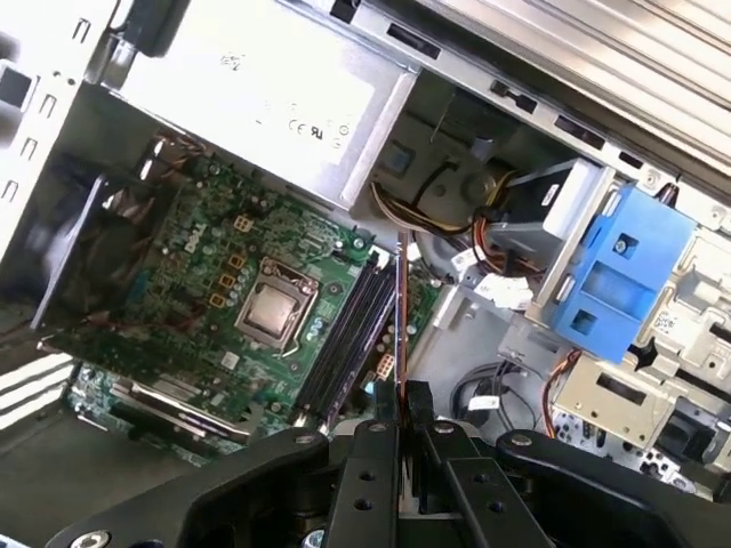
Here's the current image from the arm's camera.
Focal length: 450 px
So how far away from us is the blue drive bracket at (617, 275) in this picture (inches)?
9.1 in.
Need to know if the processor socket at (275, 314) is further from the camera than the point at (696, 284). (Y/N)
Y.
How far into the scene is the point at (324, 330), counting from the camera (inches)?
15.0 in.
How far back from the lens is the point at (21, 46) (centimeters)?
36.4 cm.
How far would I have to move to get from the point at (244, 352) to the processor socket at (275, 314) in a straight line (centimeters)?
4.4 cm.
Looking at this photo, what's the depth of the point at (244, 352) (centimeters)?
38.3 cm.
